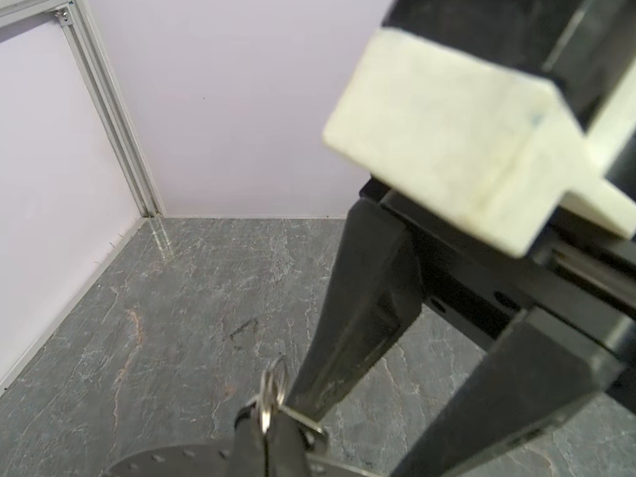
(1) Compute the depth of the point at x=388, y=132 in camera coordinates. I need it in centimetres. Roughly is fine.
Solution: ~7 cm.
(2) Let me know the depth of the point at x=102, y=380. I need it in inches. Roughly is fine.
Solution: ~20 in.
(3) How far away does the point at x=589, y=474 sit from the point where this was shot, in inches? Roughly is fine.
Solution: ~16 in.
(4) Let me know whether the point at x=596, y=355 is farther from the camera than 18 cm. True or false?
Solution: False.
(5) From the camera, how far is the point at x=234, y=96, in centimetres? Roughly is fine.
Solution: ~67 cm.
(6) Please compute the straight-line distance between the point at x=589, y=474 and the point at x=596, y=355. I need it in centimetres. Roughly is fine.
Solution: ~36 cm.
